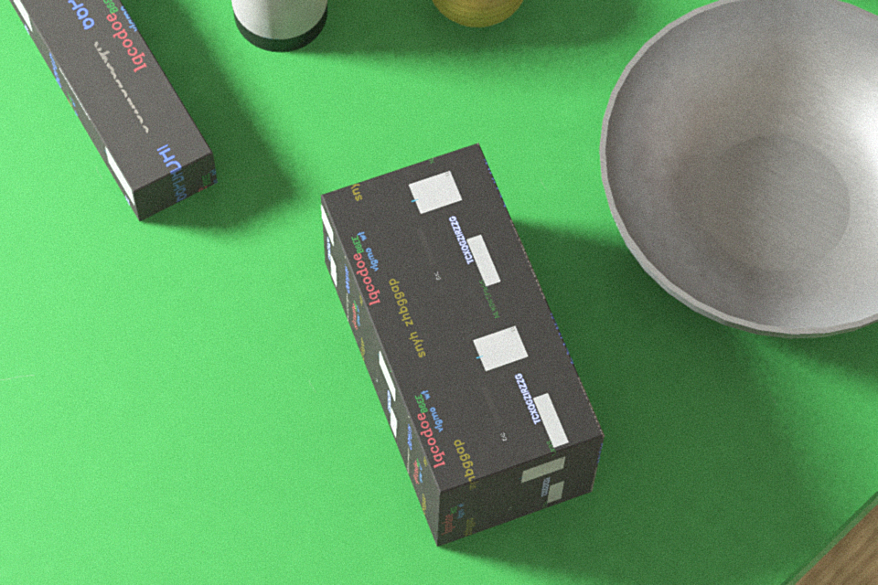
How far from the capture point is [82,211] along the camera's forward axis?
1341 millimetres

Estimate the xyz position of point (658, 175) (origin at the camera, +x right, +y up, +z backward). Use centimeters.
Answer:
(11.7, 6.2, -134.2)

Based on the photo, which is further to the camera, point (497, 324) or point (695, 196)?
point (695, 196)

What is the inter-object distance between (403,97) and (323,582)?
0.906ft

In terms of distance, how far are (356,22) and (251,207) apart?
125 millimetres

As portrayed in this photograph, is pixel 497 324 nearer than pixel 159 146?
Yes

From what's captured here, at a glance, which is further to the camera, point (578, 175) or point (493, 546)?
point (578, 175)

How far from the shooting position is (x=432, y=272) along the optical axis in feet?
4.064

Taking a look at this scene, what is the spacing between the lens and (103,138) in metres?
1.318

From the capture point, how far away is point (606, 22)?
139.2cm

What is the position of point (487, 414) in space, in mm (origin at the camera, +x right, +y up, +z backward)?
(23, -58, -1210)

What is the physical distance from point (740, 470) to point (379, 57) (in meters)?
0.302

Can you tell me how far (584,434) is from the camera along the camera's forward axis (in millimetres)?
1207

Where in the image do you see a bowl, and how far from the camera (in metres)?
(754, 164), 1.355 metres

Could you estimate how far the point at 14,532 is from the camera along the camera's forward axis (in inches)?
50.02

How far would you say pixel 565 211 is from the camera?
134.6 cm

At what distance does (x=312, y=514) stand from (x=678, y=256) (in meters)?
0.234

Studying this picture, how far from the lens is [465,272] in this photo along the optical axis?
1239mm
